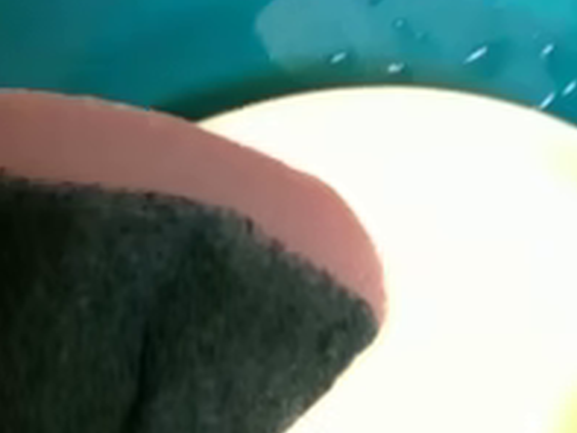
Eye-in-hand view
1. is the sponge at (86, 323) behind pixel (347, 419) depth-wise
no
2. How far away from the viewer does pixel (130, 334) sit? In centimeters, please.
Close to 8.3 centimeters.
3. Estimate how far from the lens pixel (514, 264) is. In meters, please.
Roughly 0.229 meters.
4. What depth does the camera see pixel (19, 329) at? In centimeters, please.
Roughly 8.0 centimeters.
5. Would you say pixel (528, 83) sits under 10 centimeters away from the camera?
no
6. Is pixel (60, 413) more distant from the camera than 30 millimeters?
yes
